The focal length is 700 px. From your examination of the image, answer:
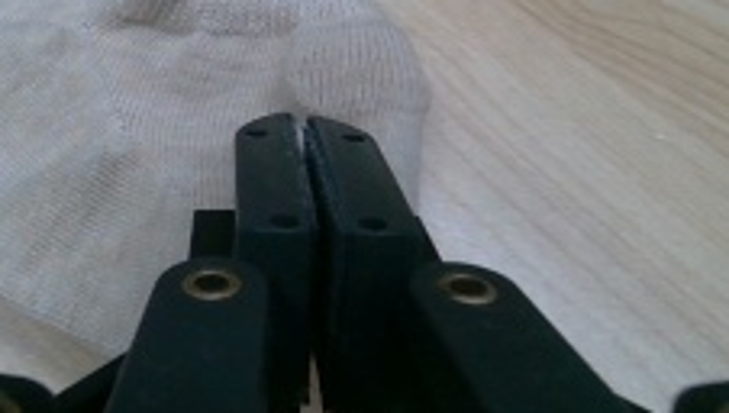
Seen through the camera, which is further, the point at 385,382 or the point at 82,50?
the point at 82,50

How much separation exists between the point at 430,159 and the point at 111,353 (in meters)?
0.06

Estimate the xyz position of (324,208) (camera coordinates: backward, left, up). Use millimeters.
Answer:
(-82, 5, 0)

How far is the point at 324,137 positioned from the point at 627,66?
0.07 meters

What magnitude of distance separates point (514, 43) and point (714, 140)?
3.8cm

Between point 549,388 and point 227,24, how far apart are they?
75mm

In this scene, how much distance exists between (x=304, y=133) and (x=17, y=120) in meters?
0.04

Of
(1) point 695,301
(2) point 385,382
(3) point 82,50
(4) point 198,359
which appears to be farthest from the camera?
(1) point 695,301

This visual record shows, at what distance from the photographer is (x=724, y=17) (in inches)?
5.80

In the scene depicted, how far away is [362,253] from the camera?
7.5 cm

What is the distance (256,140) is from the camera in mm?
91

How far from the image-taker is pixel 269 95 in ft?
0.34

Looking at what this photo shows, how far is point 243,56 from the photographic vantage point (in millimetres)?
108

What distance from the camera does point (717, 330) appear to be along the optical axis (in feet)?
0.40

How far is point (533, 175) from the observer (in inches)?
4.96

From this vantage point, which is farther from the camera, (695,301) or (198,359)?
(695,301)

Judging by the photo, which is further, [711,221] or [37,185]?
[711,221]

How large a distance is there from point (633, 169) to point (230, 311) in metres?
0.09

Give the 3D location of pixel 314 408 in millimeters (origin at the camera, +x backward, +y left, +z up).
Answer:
(-106, 8, -30)

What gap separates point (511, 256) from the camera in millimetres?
120

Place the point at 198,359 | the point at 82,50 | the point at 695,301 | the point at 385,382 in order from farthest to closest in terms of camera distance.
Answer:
the point at 695,301 → the point at 82,50 → the point at 385,382 → the point at 198,359

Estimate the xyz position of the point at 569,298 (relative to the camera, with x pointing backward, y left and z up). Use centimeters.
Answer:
(-11.9, -3.1, -1.4)

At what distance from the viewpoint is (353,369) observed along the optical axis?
0.08 m
